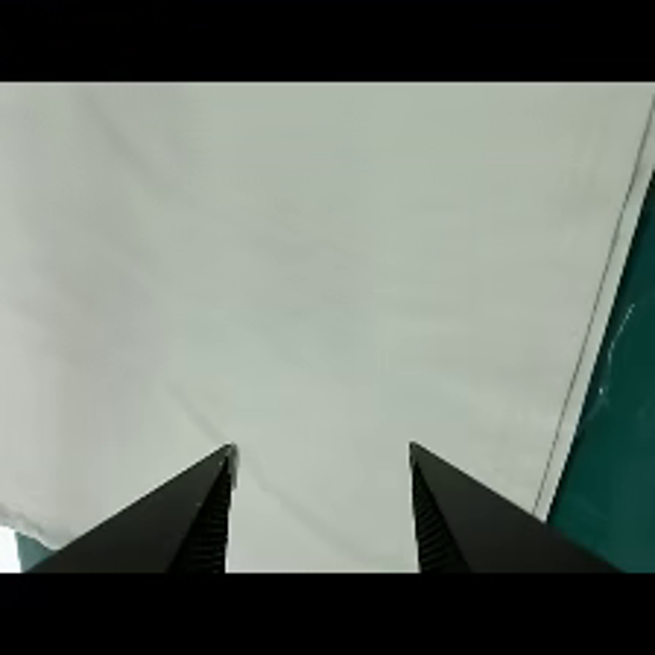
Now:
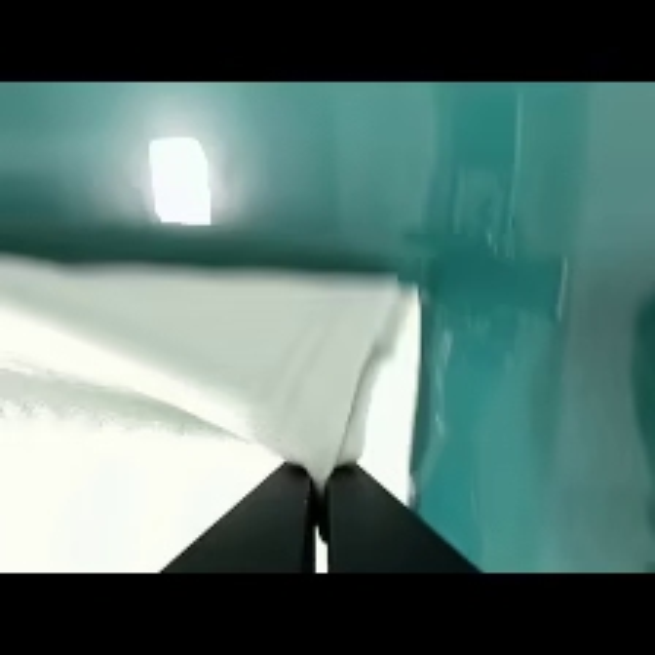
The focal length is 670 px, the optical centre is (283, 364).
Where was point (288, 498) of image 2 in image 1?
on the gripper
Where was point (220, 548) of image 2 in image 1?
on the gripper
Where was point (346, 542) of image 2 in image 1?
on the gripper
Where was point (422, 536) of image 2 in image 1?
on the gripper
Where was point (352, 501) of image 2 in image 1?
on the gripper
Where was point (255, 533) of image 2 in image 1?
on the gripper
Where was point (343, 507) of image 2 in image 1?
on the gripper
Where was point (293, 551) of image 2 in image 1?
on the gripper
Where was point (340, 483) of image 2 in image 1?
on the gripper
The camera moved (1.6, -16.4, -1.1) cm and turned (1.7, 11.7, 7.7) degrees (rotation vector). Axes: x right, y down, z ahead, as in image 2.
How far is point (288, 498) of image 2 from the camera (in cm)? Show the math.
Same point in image 1: it moves with the camera, so can't triangulate
Estimated depth ≈ 13.2 cm
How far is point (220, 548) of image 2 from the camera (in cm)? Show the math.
Same point in image 1: it moves with the camera, so can't triangulate
Estimated depth ≈ 11.1 cm
